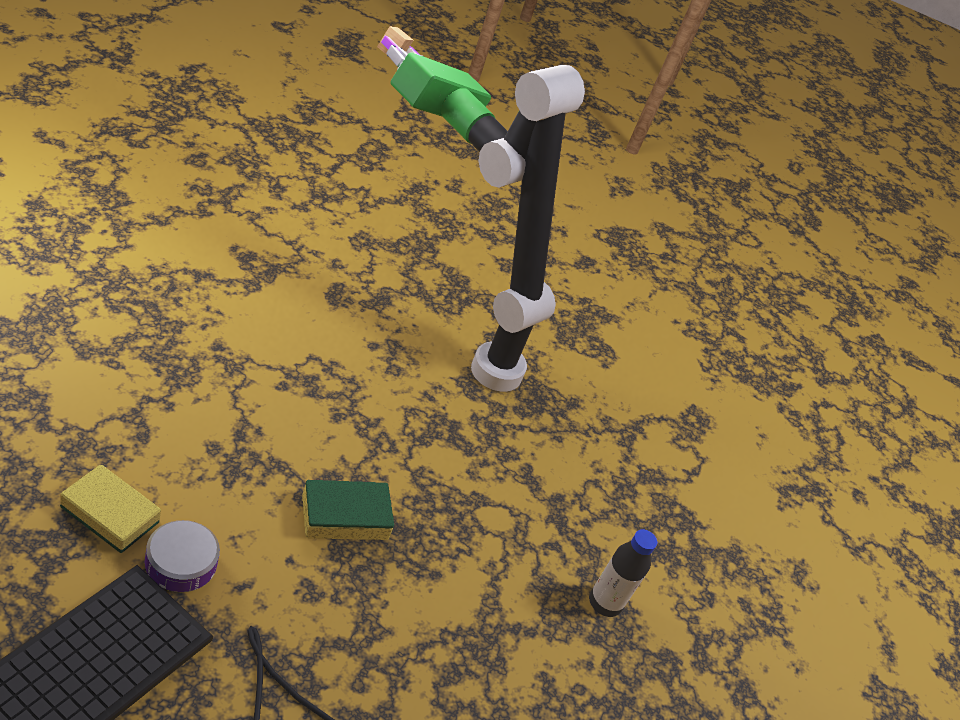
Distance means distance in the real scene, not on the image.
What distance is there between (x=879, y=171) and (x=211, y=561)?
1.962m

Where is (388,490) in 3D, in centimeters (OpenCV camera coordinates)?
(-12.2, 17.4, 144.4)

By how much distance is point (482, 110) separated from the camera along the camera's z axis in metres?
1.530

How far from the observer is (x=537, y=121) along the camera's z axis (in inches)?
57.00

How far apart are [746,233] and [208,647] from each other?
4.701ft

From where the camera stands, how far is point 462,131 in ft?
5.045

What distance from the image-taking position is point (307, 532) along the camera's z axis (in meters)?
1.384

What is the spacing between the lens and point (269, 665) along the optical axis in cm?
124.6

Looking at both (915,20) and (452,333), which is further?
(915,20)

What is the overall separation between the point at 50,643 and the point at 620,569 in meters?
0.677

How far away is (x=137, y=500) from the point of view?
1329 mm

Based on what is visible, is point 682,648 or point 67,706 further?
point 682,648

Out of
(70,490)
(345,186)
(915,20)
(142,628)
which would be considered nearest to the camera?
(142,628)

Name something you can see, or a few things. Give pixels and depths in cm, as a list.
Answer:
- can [182,556]: 128.2 cm
- bottle [623,574]: 137.9 cm

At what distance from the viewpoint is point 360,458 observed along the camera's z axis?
1512 millimetres

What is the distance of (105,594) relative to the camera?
4.067 feet

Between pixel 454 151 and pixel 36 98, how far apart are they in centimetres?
76.4

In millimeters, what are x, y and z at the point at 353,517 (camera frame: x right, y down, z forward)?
(-163, 203, 1396)
